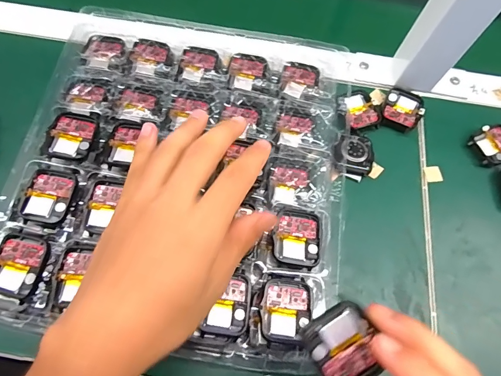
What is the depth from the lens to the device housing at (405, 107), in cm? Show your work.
Edges: (383, 102), (421, 118)
Real size parallel to the image plane ≈ 4.2 cm
Size in pixels = √((421 - 383)² + (118 - 102)²) = 41 px
Focal length ≈ 350 px
Depth = focal length × real size / size in pixels = 350 × 4.2 / 41 = 35.9 cm
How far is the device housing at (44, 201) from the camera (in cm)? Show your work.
Edges: (57, 171), (38, 224)
Real size parallel to the image plane ≈ 4.5 cm
Size in pixels = √((57 - 38)² + (224 - 171)²) = 56 px
Depth = focal length × real size / size in pixels = 350 × 4.5 / 56 = 28.1 cm
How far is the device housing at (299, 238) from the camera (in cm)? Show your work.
Edges: (296, 210), (296, 266)
Real size parallel to the image plane ≈ 4.4 cm
Size in pixels = 266 - 210 = 56 px
Depth = focal length × real size / size in pixels = 350 × 4.4 / 56 = 27.5 cm
